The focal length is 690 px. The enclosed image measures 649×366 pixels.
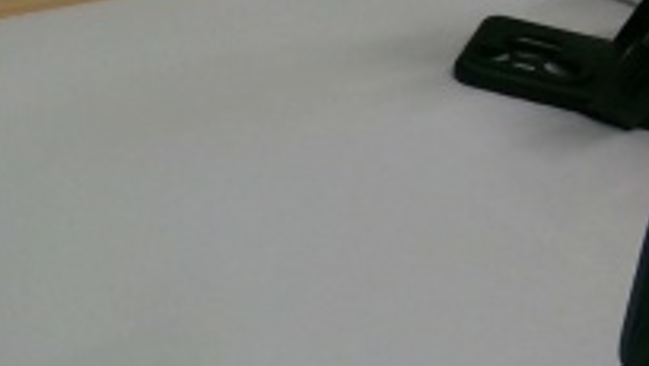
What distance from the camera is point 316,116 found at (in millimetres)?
331

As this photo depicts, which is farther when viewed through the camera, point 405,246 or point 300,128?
point 300,128

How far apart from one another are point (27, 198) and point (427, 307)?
0.513 feet

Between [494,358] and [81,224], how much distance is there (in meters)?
0.15

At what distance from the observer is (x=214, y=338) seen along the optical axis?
214 millimetres

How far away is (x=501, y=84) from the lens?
364 mm

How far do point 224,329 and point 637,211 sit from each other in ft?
0.58

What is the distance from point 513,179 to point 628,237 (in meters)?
0.05

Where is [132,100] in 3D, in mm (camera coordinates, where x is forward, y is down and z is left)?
(329, -40, 94)

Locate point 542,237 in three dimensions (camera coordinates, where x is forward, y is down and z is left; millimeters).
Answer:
(274, 21, -81)

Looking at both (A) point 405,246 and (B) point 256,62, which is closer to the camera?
(A) point 405,246

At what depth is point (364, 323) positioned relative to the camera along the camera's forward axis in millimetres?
228

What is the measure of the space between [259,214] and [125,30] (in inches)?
7.30

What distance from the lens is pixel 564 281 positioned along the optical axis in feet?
0.84

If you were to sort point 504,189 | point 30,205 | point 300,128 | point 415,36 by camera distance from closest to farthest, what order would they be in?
point 30,205 → point 504,189 → point 300,128 → point 415,36

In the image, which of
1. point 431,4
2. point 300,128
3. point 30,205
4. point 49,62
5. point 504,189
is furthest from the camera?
point 431,4

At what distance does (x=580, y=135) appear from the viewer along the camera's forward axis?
33.9cm

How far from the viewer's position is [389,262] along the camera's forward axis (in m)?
0.25

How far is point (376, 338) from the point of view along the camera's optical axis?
22.2 cm

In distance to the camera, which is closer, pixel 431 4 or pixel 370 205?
pixel 370 205

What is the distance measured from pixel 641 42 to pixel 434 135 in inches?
3.82

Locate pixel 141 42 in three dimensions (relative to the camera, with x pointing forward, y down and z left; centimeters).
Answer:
(37.9, -7.9, 10.3)

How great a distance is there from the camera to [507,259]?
262mm
